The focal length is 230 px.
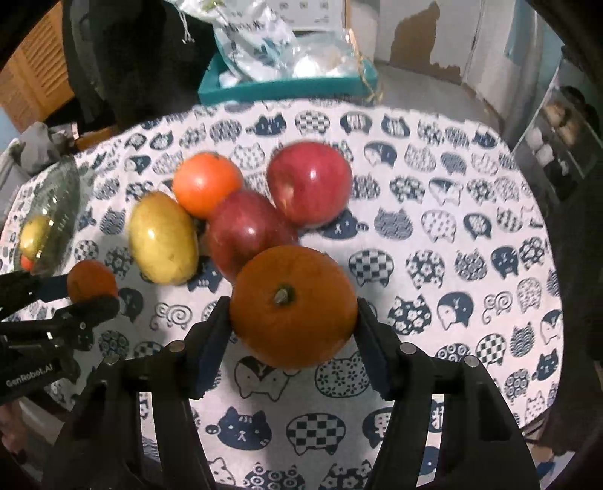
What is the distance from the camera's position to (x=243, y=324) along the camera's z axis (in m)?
0.095

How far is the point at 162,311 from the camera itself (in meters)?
0.182

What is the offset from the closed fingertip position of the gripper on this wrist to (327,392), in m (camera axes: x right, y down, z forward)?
(0.024, 0.070, 0.012)

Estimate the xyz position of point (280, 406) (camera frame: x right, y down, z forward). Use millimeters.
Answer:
(-8, 115, 136)

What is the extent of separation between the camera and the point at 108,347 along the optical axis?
0.518 ft

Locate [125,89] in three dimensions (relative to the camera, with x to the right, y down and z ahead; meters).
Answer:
(-0.421, -0.391, 0.376)

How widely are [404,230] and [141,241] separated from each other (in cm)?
22.7

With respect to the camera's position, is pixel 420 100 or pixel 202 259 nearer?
pixel 202 259

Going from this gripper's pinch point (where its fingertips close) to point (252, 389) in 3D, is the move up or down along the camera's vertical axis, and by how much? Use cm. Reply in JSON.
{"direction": "down", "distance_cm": 7.0}

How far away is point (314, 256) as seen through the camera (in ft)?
0.351

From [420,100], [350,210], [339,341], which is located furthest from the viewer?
[420,100]

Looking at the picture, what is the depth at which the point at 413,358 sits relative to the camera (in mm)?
65

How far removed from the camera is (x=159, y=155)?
25.6 cm

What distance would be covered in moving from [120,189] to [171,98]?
481 millimetres

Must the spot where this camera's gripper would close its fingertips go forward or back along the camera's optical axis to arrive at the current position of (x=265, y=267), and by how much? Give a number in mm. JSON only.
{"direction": "back", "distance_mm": 27}

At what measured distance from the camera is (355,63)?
327mm

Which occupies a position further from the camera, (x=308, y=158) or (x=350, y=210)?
(x=350, y=210)

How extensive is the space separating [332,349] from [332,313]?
1.8cm

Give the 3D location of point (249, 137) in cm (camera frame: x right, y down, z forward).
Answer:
(-5.0, -12.8, 25.6)

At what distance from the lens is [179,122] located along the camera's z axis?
0.268 metres

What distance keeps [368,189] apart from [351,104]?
124 mm

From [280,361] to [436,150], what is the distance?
11.33 inches

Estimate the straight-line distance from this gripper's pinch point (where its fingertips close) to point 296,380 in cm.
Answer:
6.5

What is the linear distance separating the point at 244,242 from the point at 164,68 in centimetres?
62.5

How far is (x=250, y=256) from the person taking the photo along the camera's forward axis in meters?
0.144

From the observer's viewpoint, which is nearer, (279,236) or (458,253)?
(279,236)

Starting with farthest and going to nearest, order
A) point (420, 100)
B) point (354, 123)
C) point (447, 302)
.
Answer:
point (420, 100) > point (354, 123) > point (447, 302)
